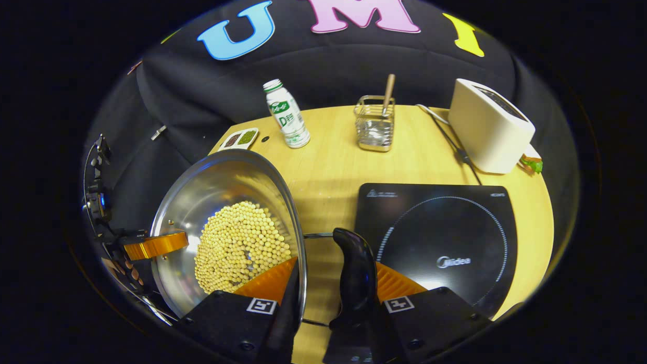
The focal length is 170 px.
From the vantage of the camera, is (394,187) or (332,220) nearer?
(394,187)

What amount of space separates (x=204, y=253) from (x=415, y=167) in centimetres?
41.4

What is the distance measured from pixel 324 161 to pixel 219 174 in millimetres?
230

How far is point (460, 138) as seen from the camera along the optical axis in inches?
11.24

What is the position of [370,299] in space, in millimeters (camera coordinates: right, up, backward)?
(27, -76, -71)

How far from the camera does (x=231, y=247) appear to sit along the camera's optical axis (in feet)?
0.616

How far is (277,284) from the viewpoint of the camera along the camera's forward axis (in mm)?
88

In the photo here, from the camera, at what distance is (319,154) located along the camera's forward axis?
393 millimetres

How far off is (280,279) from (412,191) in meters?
0.211

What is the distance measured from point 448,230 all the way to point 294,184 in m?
0.309

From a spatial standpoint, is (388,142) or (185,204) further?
(388,142)

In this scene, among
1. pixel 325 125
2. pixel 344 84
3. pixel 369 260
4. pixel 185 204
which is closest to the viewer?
pixel 369 260

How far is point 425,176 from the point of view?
27.8 centimetres

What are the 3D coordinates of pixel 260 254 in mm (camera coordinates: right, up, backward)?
(-78, -100, -176)

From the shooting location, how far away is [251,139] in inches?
19.14

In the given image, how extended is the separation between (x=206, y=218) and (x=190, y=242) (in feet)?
0.193

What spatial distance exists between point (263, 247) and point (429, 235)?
0.700ft

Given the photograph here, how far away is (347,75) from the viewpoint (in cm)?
48.1

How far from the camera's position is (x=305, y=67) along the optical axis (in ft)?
1.513

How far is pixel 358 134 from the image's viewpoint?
336mm

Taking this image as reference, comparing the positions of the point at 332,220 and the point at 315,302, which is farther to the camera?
the point at 332,220

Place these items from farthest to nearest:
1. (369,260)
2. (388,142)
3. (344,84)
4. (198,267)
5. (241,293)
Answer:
1. (344,84)
2. (388,142)
3. (198,267)
4. (369,260)
5. (241,293)

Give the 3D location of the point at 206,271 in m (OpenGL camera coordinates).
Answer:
(-0.174, -0.147, -0.164)
